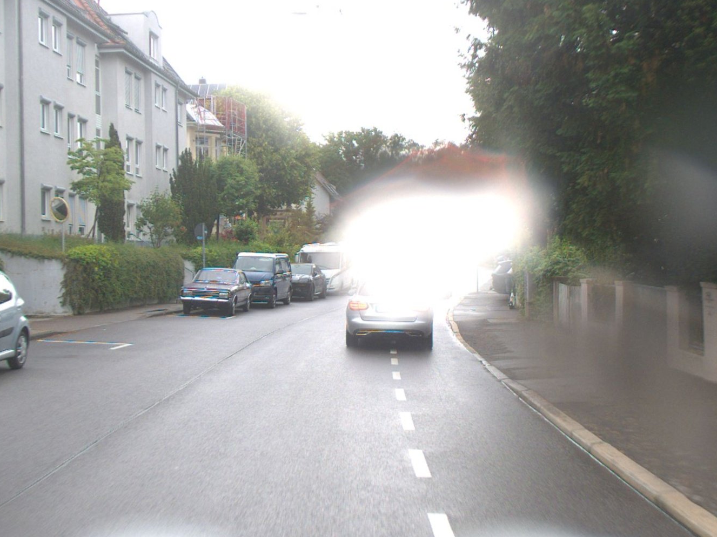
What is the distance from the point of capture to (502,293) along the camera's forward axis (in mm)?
41012

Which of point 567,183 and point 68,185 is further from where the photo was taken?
point 68,185

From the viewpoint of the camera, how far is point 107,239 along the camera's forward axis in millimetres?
31024

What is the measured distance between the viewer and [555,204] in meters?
12.2

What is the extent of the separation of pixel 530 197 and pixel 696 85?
4740 millimetres

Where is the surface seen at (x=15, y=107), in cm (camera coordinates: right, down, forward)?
(-1087, -485, 2730)

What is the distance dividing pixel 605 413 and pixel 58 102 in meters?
25.5

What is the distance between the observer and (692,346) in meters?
12.9

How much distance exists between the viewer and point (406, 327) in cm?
1649

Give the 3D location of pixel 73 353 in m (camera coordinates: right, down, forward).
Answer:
(-5.06, 1.45, 15.35)

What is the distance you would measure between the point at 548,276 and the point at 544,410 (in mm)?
12938

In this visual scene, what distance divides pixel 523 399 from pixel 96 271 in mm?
17232

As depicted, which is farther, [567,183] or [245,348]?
[245,348]

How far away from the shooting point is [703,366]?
12.1 metres

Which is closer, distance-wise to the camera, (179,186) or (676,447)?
(676,447)

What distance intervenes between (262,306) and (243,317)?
714 centimetres

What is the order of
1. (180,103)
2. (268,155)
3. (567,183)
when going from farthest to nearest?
(268,155) → (180,103) → (567,183)

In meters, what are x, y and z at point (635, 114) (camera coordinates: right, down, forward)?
(2.88, -1.53, 9.18)

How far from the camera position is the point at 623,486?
6.64m

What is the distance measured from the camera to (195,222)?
39.9 m

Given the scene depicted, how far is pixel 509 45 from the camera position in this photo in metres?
9.66

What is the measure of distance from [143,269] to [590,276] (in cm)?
1480

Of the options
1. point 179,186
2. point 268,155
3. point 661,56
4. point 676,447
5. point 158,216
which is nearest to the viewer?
point 676,447
